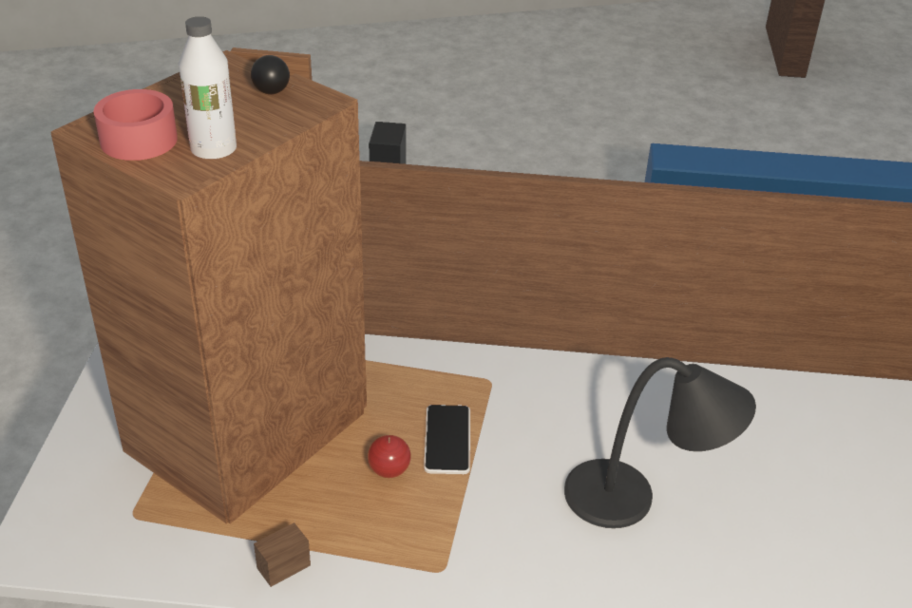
Estimate how far from the lens the block located at (282, 554) is. No need to be exact. Tell me briefly. I'd say 1.6m.
Could you figure out which of the spot at (372, 280) and the spot at (205, 478) is farther away? Tell me briefly. The farther one is the spot at (372, 280).
Tell me the distance between the ball located at (270, 74) and the block located at (282, 554). No need to be exact. Tell me briefly. Around 0.7m.
